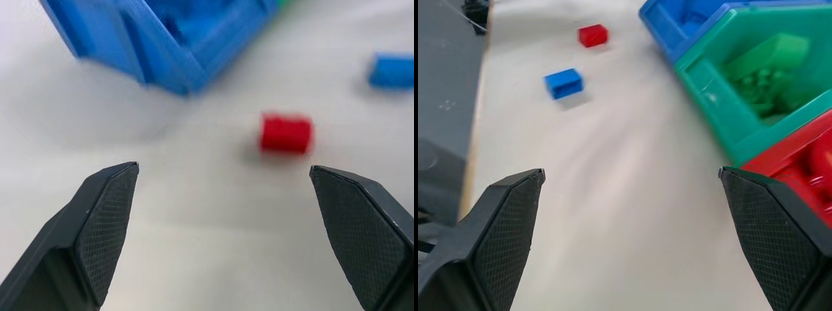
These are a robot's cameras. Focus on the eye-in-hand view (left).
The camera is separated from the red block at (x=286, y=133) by 15.6 centimeters.
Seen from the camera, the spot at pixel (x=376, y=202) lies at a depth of 6.7 centimeters.
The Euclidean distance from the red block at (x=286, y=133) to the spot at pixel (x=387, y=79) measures 9.5 centimeters.
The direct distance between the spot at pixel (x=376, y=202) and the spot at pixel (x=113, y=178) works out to 7.4 centimeters.
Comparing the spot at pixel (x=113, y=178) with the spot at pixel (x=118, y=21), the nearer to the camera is the spot at pixel (x=113, y=178).
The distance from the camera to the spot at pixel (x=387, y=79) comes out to 18.1 centimeters.
